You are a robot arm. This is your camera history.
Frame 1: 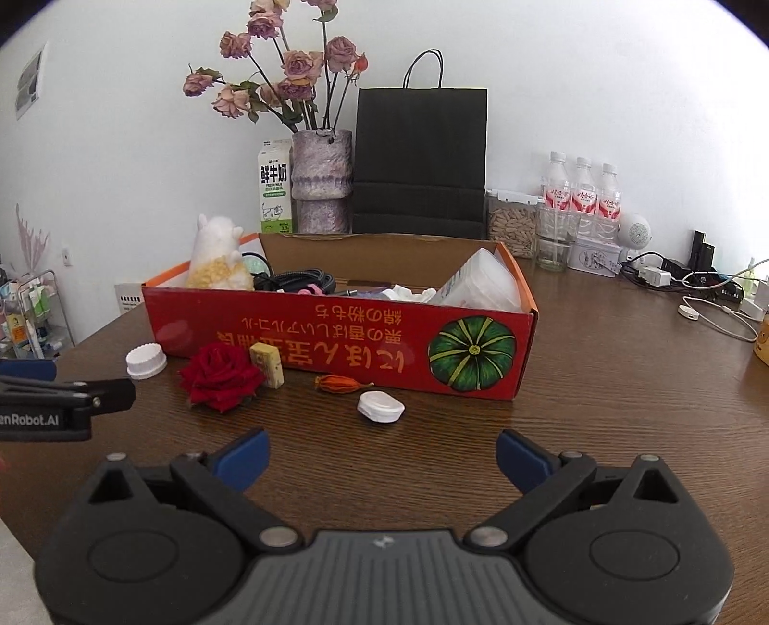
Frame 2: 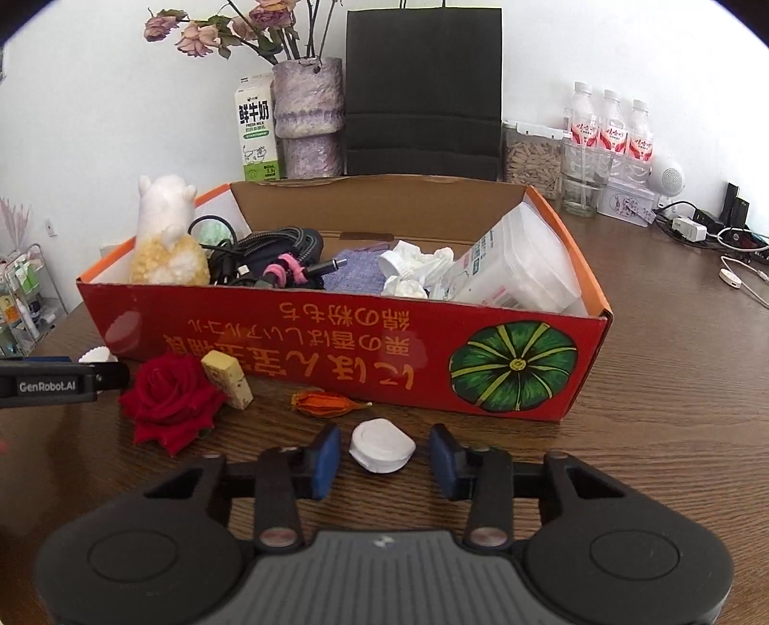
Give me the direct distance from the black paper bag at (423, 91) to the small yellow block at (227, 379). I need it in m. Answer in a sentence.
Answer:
I get 0.525m.
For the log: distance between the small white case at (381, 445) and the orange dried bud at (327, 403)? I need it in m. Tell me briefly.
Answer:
roughly 0.040m
